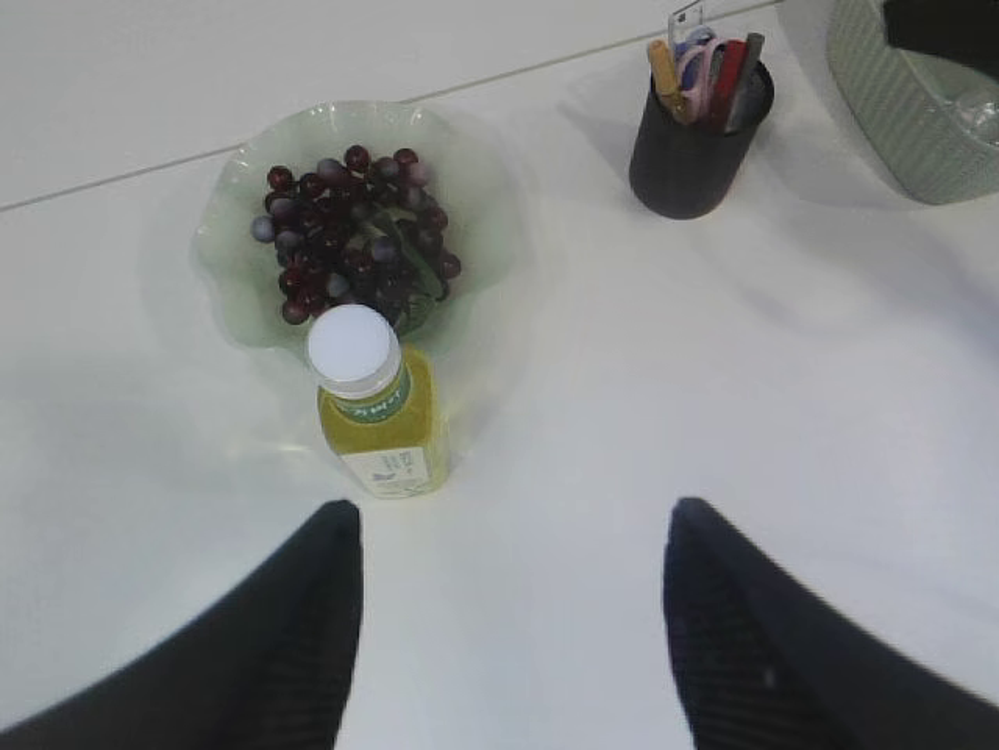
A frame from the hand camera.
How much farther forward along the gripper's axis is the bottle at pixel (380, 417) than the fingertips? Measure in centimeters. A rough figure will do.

24 centimeters

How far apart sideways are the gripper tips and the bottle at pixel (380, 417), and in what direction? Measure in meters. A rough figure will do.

0.06 meters to the left

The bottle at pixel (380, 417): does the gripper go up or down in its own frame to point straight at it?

down

